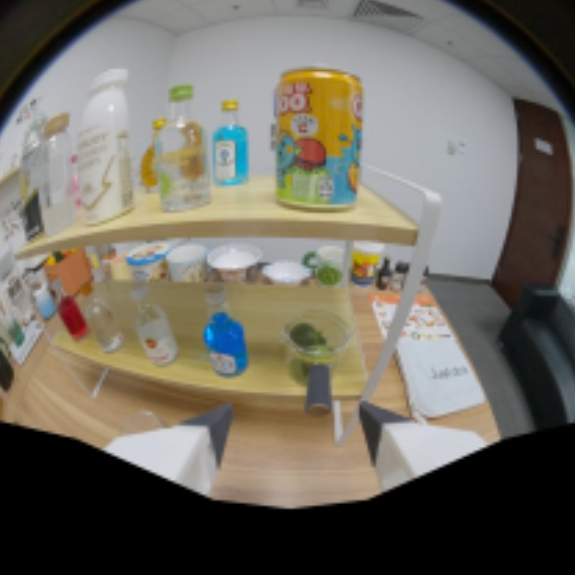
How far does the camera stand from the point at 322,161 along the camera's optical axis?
121 mm

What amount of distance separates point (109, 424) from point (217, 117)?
6.663 ft

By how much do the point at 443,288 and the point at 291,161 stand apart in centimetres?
248.6

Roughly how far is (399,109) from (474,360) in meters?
2.014

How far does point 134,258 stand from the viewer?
588 mm

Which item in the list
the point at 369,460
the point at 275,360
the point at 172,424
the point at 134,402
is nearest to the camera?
the point at 275,360

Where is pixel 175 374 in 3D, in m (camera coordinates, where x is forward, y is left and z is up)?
(0.233, 0.123, -0.095)

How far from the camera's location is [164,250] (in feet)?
2.076

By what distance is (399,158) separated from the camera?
1616 millimetres

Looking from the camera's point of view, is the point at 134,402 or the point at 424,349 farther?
the point at 424,349

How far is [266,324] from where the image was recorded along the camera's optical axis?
12.09 inches

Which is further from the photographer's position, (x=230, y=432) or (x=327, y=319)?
(x=230, y=432)

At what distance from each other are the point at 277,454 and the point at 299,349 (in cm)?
21.7

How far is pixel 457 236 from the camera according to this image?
192.6cm

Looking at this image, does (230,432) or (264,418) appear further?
(264,418)

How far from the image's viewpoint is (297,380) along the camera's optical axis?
22.8cm

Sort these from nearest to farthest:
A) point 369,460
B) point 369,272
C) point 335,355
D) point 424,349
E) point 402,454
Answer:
point 402,454 → point 335,355 → point 369,460 → point 424,349 → point 369,272

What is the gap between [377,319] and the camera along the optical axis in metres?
0.560

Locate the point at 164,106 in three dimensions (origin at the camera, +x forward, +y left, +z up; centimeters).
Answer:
(139.0, 105.5, 155.7)

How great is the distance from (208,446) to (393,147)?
210.8cm

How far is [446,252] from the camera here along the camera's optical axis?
80.06 inches

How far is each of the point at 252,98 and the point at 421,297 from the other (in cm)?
181.5

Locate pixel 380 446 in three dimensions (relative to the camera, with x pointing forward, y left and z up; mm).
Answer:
(87, -42, -73)
